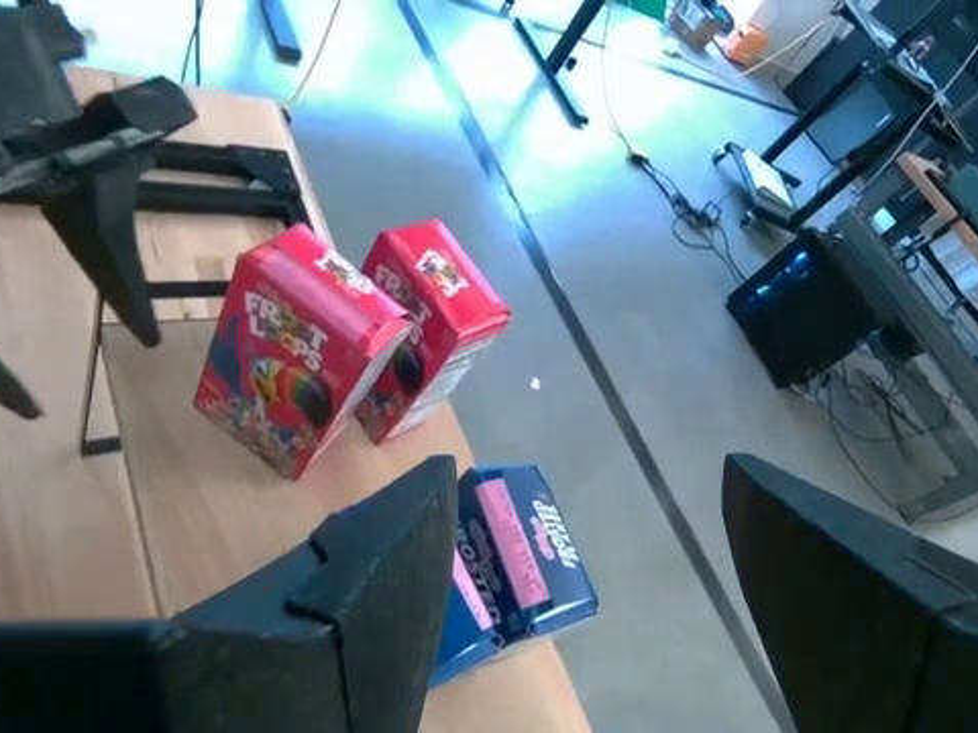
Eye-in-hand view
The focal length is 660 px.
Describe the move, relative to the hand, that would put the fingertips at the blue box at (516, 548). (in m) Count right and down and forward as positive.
(-0.019, +0.110, +0.132)
